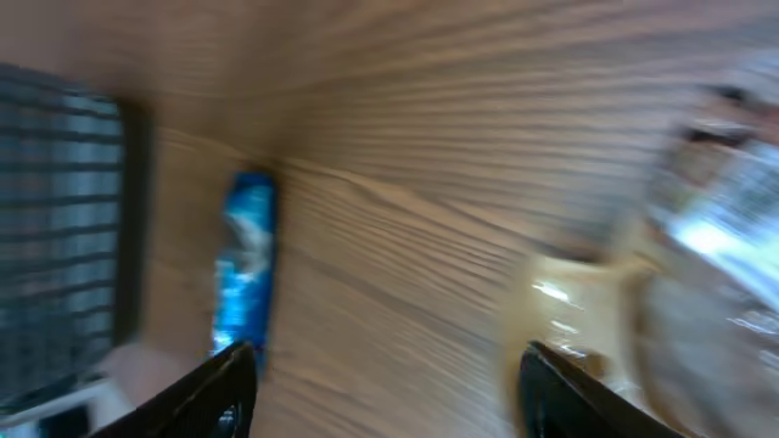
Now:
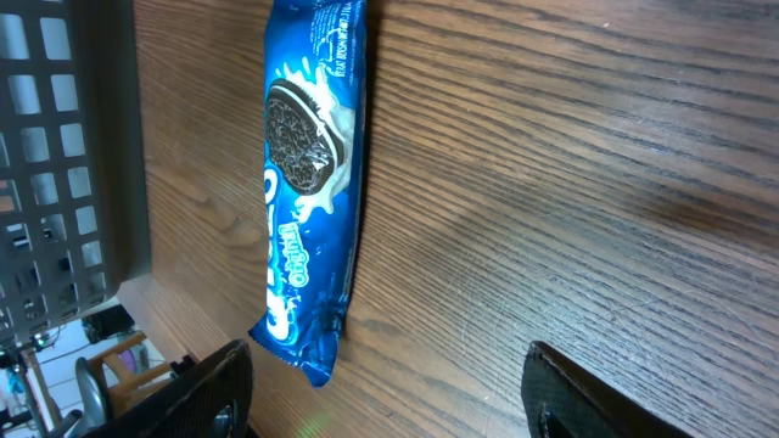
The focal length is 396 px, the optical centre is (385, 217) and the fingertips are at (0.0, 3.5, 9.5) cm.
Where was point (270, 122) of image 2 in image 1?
[226, 236]
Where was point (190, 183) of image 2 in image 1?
[179, 271]
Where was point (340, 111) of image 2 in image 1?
[262, 233]
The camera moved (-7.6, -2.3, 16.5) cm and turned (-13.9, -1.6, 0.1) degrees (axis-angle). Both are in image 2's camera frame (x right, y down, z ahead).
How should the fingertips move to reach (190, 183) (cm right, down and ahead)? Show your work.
Match in image 1: (179, 271)
Lens distortion: small
Corrected for the turn = (179, 271) rotated by (13.9, 1.6, -0.1) degrees = (194, 175)
Shift in y = 175 - 183 = -8 px, too small to triangulate
Depth ~ 30.6 cm
Right of the camera ~ -15.2 cm
Down from the camera ~ -2.7 cm
Offset = (right, down, depth) - fingertips = (-15.2, -2.7, 30.6) - (0.0, 3.5, 9.5) = (-15.2, -6.2, 21.1) cm
Is that point where the fingertips would close? no
